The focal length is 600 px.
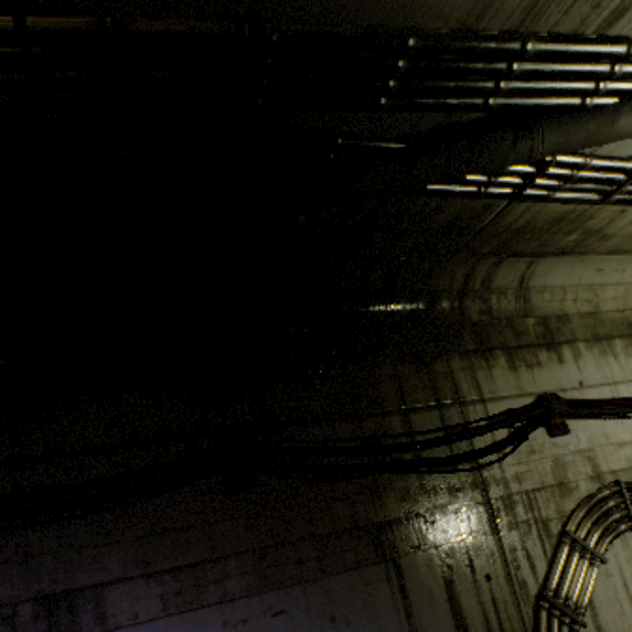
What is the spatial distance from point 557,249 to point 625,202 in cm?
88

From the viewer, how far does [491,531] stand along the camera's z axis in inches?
182

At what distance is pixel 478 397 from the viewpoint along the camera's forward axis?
5.17 metres

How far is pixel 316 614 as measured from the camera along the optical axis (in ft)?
12.6

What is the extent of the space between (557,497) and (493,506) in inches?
27.3

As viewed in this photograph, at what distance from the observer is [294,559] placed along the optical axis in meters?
3.95

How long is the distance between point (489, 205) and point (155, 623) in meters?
3.64

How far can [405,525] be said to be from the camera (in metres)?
4.38

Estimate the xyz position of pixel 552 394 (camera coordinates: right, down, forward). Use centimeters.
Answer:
(214, 74, 543)

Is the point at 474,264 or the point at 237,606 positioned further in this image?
the point at 474,264

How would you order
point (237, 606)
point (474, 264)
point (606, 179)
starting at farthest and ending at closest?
point (474, 264)
point (606, 179)
point (237, 606)

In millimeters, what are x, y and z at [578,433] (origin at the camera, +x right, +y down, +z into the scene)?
(2404, 1109, 5424)

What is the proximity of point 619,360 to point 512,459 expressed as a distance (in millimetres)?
1859

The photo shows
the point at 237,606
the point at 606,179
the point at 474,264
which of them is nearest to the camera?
the point at 237,606

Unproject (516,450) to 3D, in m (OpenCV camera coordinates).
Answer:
(1.73, 1.19, 5.08)

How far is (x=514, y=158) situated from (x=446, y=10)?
0.96 meters

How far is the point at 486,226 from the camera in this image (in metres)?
4.81

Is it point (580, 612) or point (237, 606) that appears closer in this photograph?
point (237, 606)

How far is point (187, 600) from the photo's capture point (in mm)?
3582

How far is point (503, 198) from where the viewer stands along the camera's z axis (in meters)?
4.23

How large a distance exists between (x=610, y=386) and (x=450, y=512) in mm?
2354

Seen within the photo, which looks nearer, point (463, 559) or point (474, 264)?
point (463, 559)

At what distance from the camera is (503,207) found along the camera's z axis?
460 cm
